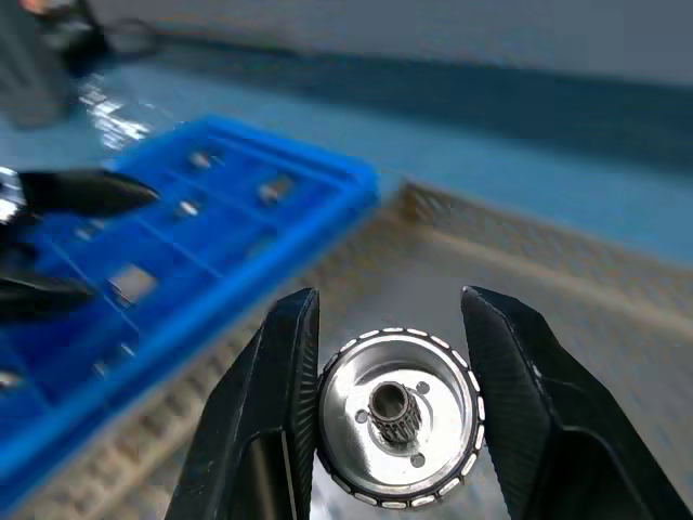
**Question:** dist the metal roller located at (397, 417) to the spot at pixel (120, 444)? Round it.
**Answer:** 18 cm.

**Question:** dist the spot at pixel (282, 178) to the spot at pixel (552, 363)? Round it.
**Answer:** 30 cm.

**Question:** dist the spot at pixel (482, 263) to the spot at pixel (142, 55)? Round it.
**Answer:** 81 cm.

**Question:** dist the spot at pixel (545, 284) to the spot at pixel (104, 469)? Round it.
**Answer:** 26 cm.

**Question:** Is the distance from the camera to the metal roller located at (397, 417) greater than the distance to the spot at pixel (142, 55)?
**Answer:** No.

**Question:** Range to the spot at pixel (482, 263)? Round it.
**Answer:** 29 cm.

